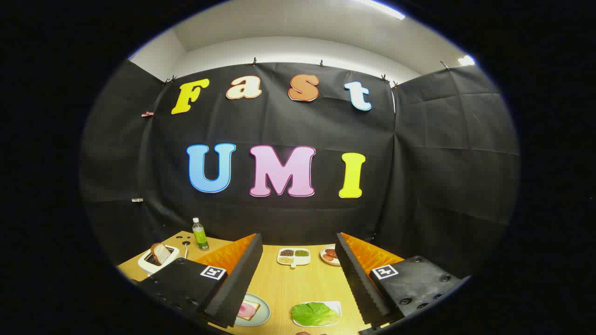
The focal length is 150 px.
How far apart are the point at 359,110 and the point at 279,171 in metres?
0.667

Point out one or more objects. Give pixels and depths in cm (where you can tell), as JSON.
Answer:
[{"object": "bread slice", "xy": [160, 253]}, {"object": "white tray", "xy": [335, 305]}, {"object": "grey plate", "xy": [260, 312]}, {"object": "small plate", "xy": [328, 254], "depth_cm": 62.0}]

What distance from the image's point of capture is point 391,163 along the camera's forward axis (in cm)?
89.6

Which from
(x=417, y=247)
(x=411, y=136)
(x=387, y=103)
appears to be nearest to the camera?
(x=417, y=247)

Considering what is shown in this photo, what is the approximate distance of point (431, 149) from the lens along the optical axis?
0.637 meters

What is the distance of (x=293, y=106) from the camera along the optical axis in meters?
0.808

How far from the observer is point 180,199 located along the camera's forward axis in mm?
741

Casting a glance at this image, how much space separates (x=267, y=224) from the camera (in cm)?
81.1

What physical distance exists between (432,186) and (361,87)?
34.13 inches

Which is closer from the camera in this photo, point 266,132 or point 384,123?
point 266,132

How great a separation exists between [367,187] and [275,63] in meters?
1.133

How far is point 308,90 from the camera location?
81.7 centimetres

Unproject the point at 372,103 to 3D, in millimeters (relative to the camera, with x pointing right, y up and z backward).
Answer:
(482, 557, -866)

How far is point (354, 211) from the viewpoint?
87.1 cm

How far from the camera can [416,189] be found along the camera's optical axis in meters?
0.716

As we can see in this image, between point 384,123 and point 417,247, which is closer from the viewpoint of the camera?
point 417,247

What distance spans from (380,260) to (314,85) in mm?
1026

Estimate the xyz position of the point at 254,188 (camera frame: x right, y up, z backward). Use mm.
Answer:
(-259, -91, -799)
